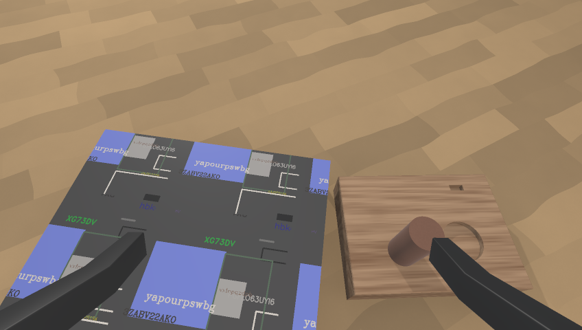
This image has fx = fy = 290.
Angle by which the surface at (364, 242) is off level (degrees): 0°
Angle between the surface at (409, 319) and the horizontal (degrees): 0°
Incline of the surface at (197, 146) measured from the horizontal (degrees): 0°
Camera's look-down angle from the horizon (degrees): 59°
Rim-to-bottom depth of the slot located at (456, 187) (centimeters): 0.4 centimetres
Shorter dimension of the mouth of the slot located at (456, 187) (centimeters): 0.4 centimetres
